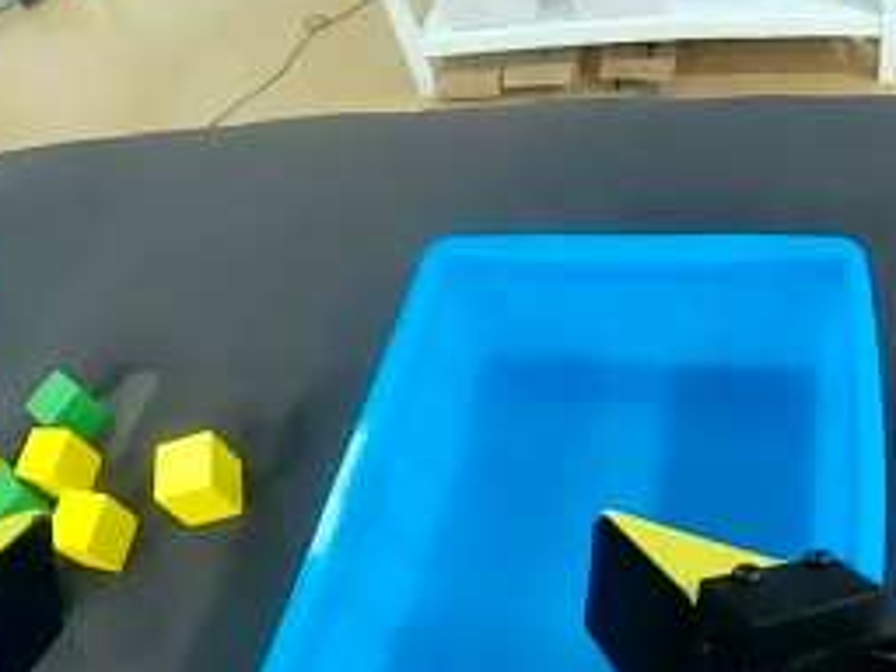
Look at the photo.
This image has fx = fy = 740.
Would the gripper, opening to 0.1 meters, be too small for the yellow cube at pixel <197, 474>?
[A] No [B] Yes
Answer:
A
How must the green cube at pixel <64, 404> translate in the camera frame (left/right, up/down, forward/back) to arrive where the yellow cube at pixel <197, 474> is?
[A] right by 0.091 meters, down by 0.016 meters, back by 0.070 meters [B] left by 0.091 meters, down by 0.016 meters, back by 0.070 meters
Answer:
A
